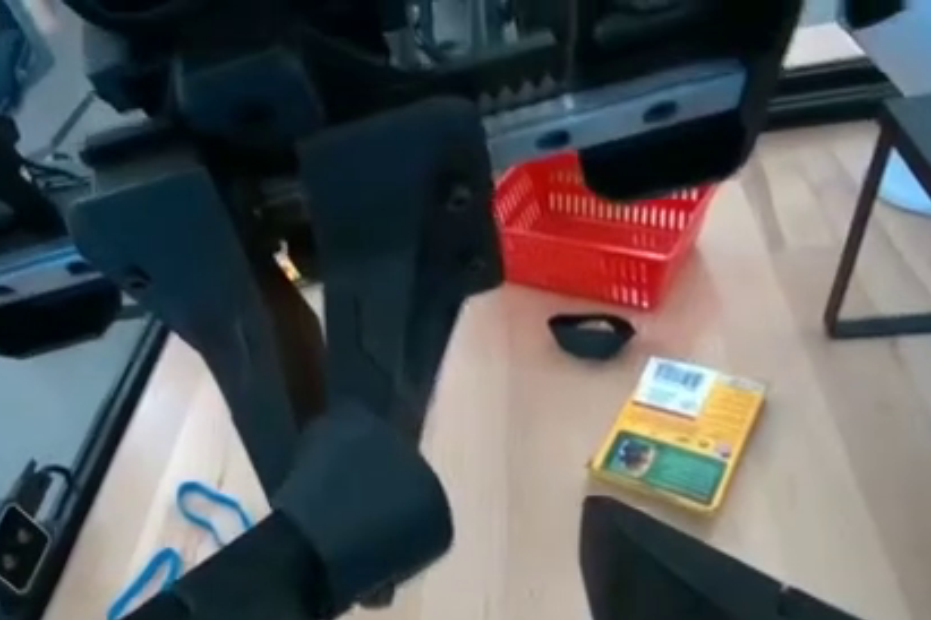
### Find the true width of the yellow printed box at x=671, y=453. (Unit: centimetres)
7.1 centimetres

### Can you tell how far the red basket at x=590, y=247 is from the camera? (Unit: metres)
0.496 metres

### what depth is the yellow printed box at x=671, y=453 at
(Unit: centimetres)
41.7 centimetres

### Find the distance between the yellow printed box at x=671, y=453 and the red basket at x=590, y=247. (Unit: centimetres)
15.8 centimetres

